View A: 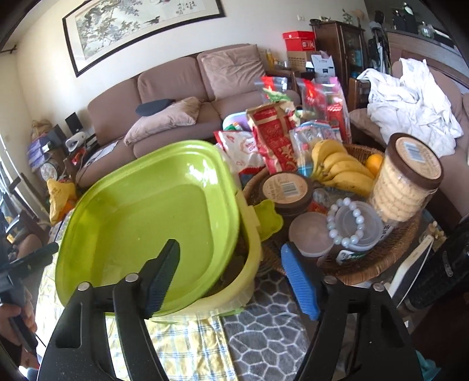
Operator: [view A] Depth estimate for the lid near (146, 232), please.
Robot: Around 25cm.
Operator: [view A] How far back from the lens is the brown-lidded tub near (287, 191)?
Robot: Around 29cm.
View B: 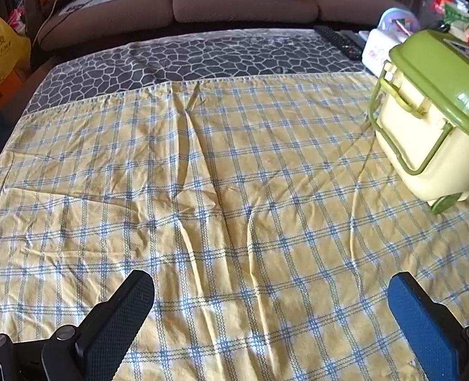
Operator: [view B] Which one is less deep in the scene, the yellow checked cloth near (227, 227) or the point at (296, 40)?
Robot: The yellow checked cloth near (227, 227).
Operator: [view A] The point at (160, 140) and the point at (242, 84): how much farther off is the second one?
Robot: Around 34cm.
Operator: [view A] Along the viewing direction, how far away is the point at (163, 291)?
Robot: Around 7cm.
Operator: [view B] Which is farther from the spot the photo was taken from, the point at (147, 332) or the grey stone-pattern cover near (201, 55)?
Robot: The grey stone-pattern cover near (201, 55).
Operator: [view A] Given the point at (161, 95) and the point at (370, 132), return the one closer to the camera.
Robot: The point at (370, 132).
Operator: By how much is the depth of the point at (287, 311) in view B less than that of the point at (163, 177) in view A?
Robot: 5cm.
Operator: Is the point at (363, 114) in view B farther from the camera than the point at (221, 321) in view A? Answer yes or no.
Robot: Yes.
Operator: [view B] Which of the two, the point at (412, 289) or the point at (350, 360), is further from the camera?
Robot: The point at (350, 360).
